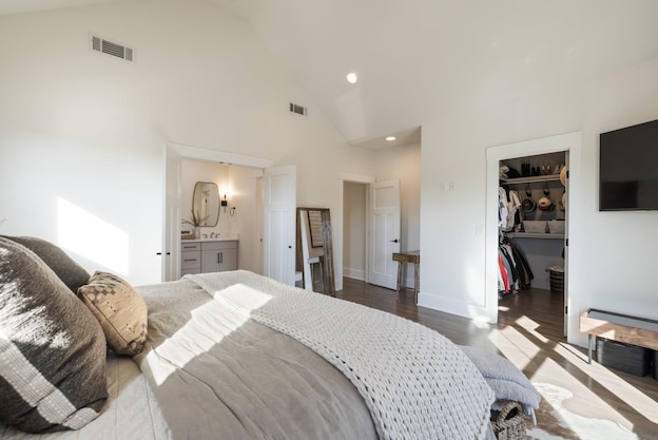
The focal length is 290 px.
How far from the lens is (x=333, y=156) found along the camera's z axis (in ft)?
17.3

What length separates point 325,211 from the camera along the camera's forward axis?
501 centimetres

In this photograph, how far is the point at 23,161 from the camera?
2691 millimetres

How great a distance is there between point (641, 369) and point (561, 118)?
241 cm

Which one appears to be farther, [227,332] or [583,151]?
[583,151]

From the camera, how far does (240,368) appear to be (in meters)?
0.94

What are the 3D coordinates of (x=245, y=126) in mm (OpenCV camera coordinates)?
(-1195, -1337, 4200)

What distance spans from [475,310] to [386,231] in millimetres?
2146

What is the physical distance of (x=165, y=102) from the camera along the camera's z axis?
346cm

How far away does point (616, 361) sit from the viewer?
2.49 metres

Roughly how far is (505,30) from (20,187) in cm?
482

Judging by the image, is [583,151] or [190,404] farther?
[583,151]

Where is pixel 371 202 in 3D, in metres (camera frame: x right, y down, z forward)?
(0.85, -0.36, 5.86)

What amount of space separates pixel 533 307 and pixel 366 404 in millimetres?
4507

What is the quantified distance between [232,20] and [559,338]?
5570mm

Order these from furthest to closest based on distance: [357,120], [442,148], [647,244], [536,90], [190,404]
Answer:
[357,120], [442,148], [536,90], [647,244], [190,404]

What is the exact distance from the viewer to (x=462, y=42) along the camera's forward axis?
320cm

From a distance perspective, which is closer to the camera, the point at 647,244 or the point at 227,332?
the point at 227,332

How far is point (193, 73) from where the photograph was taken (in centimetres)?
368

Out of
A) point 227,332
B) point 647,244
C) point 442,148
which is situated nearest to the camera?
point 227,332

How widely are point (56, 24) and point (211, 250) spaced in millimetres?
3433

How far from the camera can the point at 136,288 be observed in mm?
2027

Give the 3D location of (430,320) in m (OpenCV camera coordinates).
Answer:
(1.28, 1.26, 3.71)
